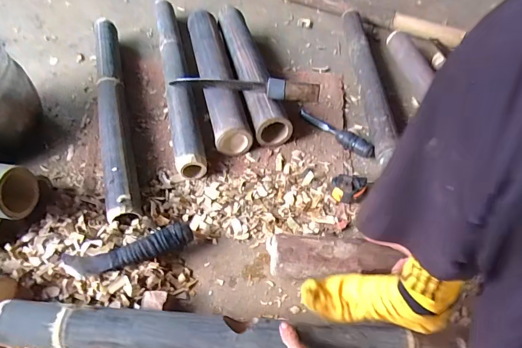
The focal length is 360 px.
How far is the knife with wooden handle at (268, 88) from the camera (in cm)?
76.0
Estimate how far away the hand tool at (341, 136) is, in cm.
82.2
